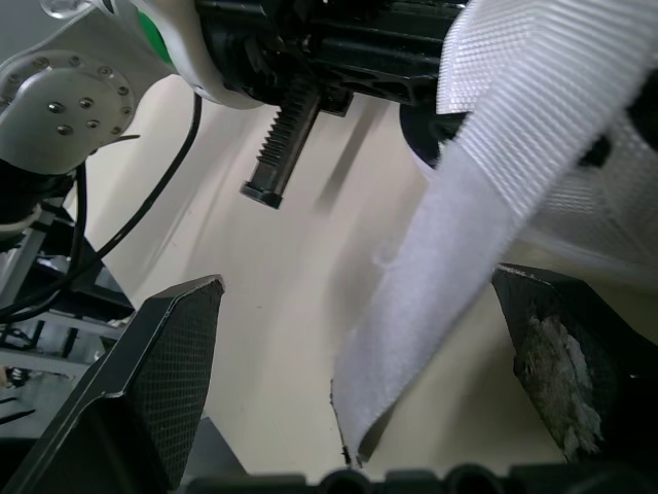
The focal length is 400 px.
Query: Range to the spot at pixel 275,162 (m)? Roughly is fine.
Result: ~0.13 m.
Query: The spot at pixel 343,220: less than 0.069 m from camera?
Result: No.
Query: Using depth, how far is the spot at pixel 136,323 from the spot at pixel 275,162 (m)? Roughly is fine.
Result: ~0.08 m.
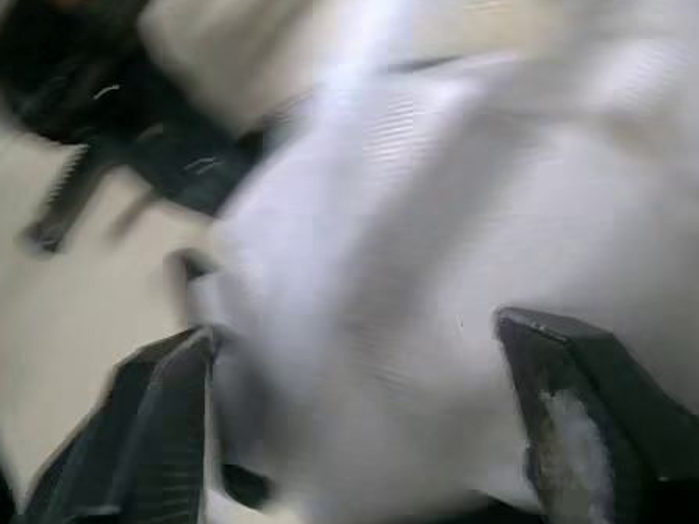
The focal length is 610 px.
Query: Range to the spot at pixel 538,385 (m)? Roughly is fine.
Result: ~0.09 m.
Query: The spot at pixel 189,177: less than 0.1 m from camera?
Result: No.
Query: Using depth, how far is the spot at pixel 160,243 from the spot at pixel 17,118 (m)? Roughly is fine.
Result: ~0.06 m.
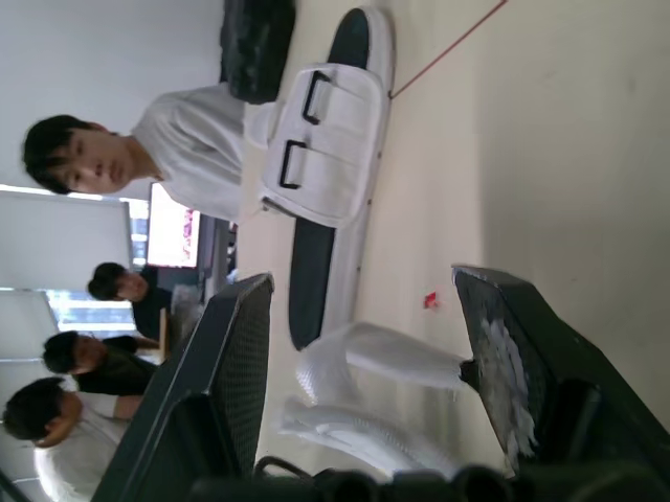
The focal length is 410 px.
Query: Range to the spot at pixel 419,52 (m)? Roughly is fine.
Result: ~0.23 m.
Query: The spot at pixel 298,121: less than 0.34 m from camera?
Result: Yes.
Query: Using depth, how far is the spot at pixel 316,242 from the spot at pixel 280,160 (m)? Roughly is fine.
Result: ~0.06 m.
